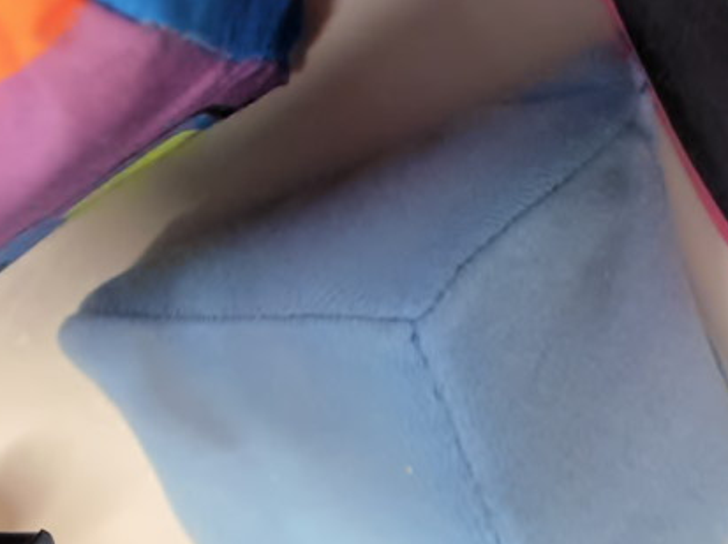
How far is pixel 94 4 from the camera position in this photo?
2.86 inches

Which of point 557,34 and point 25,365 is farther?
point 25,365

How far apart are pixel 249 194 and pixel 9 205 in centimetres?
7.2

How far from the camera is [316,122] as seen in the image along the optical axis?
148 mm

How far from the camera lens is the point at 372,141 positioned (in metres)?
0.148

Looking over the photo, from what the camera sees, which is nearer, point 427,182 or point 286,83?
point 427,182

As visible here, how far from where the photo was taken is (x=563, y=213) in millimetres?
117

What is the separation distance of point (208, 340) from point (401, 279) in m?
0.030

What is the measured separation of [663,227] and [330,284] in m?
0.055

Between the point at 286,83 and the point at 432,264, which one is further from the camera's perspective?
the point at 286,83

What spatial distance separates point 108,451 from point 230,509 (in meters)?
0.040

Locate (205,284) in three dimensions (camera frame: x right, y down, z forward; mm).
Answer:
(-21, 2, 123)

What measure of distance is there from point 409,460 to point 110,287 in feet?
0.190

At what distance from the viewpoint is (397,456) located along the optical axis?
4.31 inches

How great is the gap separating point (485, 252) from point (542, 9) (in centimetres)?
5.2

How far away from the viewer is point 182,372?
12.7 cm

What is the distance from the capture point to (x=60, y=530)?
0.563 ft

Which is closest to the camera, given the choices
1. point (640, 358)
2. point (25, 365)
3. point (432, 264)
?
point (432, 264)

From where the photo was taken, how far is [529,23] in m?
0.141

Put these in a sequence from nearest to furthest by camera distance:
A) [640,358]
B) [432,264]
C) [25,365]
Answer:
1. [432,264]
2. [640,358]
3. [25,365]

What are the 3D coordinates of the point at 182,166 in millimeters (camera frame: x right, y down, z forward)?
(-30, -17, 152)

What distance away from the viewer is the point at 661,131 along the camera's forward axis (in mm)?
139

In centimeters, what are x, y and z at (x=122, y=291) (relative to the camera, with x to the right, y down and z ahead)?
(-3.6, 0.3, 13.6)
